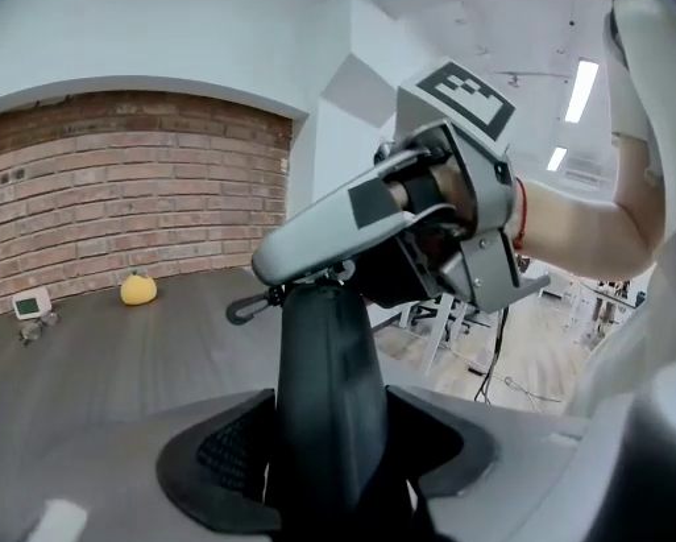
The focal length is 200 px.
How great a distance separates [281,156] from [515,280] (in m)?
0.97

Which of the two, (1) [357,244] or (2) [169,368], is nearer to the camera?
(1) [357,244]

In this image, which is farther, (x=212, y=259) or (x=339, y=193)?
(x=212, y=259)

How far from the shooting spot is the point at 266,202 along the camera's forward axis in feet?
2.73

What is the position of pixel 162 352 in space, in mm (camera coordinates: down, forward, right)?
(128, 243, -288)

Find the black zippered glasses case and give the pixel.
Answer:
(330, 381)

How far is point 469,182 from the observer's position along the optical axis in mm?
84

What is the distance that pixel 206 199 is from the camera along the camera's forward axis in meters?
0.65

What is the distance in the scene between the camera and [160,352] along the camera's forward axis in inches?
9.52

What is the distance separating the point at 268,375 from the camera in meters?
0.24

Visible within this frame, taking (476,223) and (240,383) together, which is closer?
(476,223)

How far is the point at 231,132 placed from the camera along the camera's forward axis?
0.65 m

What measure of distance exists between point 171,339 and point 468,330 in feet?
8.52

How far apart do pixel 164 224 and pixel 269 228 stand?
431mm

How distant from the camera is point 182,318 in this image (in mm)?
354

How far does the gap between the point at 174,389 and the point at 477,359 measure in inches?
84.24

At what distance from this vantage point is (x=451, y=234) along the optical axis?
0.11 m

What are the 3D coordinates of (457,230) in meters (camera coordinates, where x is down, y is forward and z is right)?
(-0.024, 0.103, 0.067)
